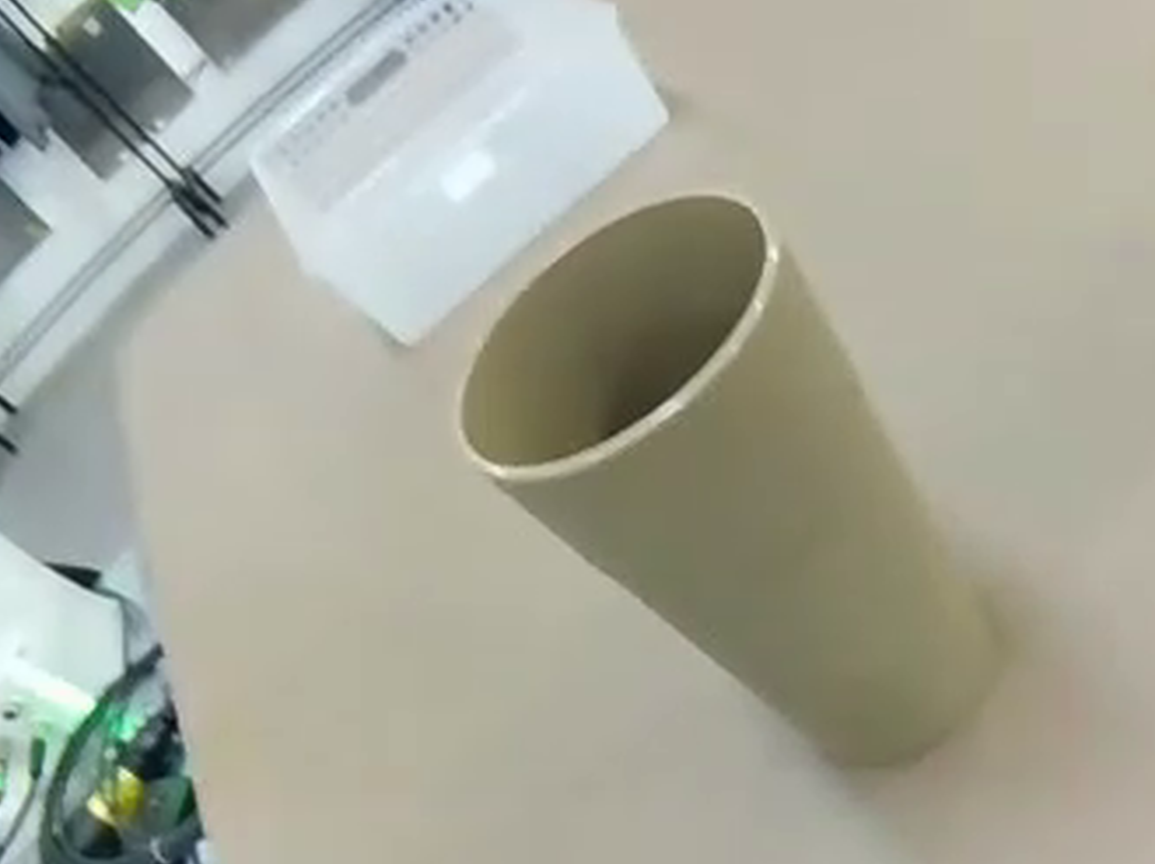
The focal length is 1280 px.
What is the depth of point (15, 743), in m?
0.834
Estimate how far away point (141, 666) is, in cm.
85.8
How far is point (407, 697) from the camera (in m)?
0.494
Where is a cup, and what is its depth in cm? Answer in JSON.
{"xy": [715, 470], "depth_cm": 25.9}
